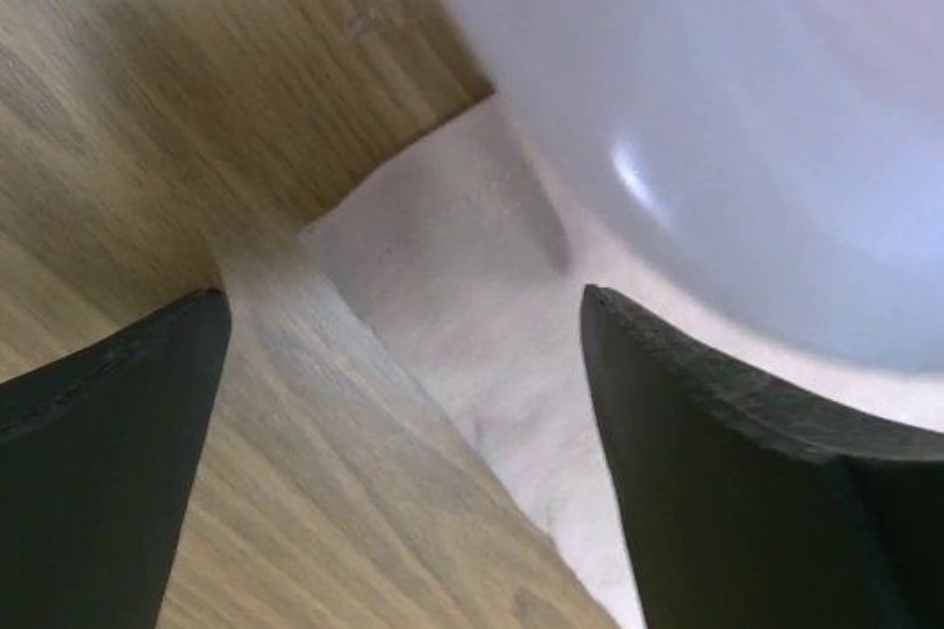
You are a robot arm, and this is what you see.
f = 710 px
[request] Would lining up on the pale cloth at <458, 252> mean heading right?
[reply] yes
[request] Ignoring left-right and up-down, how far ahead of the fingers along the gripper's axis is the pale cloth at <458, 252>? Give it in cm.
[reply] 1.2
